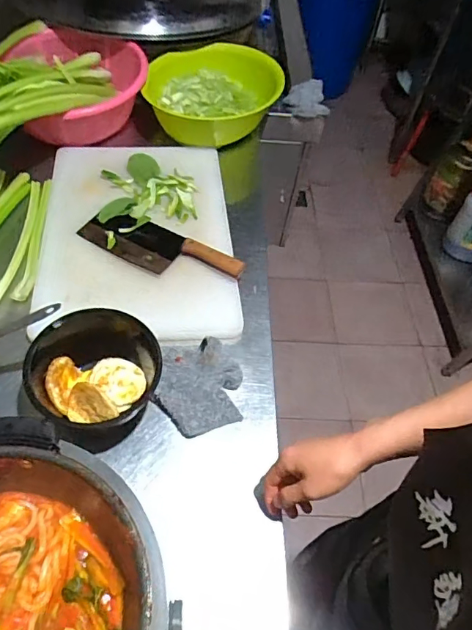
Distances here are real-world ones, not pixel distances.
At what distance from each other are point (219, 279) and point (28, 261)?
332mm

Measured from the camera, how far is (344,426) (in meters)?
1.661

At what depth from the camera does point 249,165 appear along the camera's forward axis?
1.340 metres

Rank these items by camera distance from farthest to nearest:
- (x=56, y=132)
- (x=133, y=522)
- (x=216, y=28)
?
1. (x=216, y=28)
2. (x=56, y=132)
3. (x=133, y=522)

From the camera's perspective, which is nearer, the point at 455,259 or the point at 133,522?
the point at 133,522

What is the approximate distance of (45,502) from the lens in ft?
1.553

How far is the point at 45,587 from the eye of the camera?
43.2 cm

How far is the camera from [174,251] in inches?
32.26

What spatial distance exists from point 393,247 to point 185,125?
1.500 m

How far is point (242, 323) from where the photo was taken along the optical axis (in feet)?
2.529

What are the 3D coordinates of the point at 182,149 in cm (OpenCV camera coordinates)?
(-11.6, -35.2, 101.7)

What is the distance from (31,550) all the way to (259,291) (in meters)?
0.514

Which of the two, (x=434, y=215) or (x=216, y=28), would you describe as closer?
(x=216, y=28)

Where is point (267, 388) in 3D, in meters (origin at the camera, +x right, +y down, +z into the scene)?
(0.044, 0.108, 0.708)

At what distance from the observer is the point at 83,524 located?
1.530ft

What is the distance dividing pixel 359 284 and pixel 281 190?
79.5 cm

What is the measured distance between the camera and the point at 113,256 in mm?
802

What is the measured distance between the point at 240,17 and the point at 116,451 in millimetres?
1246

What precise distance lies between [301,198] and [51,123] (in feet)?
5.527

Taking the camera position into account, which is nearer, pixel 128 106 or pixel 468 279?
pixel 128 106

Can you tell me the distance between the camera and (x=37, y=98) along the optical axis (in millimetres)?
836

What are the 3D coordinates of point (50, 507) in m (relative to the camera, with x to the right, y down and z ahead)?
(-0.190, 0.196, 0.471)

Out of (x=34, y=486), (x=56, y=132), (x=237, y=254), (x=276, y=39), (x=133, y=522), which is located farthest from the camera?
(x=276, y=39)
